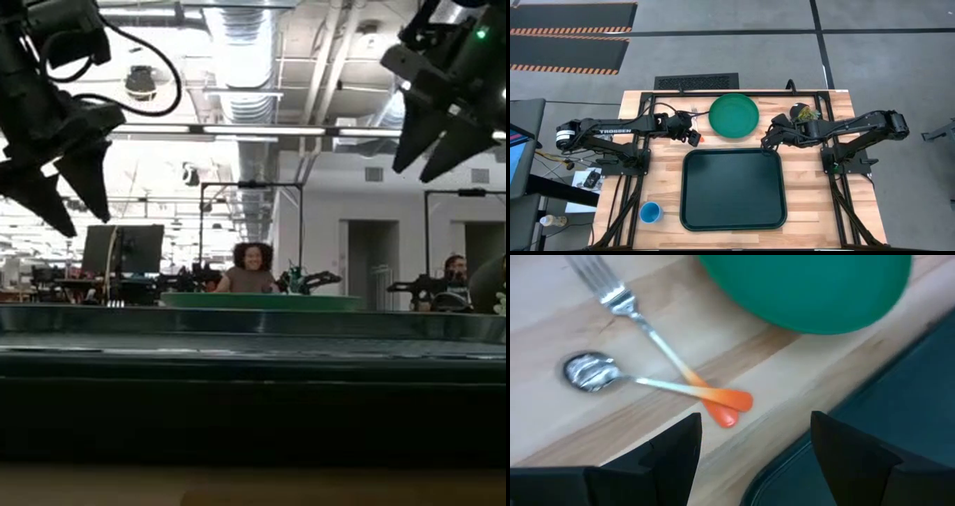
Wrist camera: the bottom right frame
Q: What's the distance from the claw tips to the fork at [635, 314]? Tell me briefly.
A: The fork at [635, 314] is 0.179 meters away.
